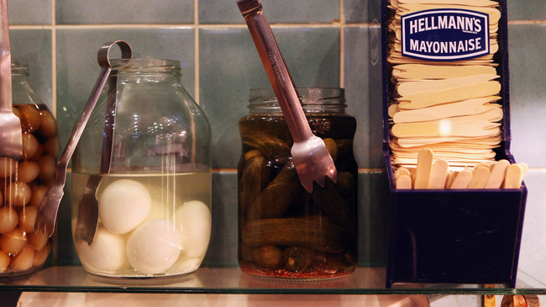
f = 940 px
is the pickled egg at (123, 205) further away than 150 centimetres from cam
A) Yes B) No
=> B)
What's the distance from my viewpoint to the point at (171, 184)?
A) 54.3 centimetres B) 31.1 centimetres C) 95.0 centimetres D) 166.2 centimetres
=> C)
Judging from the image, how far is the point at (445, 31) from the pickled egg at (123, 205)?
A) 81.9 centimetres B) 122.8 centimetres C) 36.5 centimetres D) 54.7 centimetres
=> C)
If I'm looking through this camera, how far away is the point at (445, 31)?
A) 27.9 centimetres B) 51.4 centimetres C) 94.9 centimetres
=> C)
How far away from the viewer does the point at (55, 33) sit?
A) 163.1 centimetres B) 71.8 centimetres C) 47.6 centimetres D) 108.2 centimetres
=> D)
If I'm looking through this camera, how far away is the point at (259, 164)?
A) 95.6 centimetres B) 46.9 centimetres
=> A)
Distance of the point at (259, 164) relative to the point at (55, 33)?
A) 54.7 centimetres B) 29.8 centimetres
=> B)
